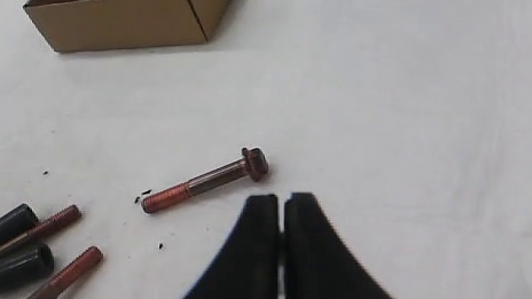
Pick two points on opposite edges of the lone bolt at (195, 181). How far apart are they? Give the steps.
Physical size ≈ 7.8 cm
Opposite edges: (142, 198), (265, 160)
Size in the image = sqrt((265 - 142)^2 + (198 - 160)^2) = 129 px
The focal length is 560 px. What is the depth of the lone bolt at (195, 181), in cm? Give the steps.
Depth = focal length * physical size / size in the image = 560 * 7.8 / 129 = 33.9 cm
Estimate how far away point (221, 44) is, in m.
0.429
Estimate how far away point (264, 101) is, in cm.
36.6
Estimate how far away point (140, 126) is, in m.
0.382
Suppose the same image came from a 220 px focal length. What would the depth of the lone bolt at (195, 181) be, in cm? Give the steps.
Depth = focal length * physical size / size in the image = 220 * 7.8 / 129 = 13.3 cm
